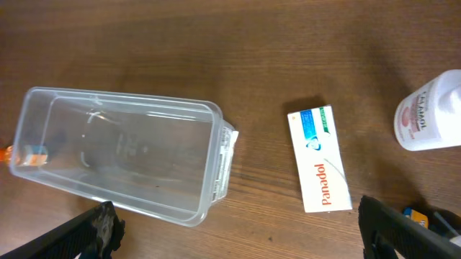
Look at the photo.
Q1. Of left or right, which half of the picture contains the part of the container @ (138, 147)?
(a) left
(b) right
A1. (a) left

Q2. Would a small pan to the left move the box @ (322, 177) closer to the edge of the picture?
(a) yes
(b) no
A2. (a) yes

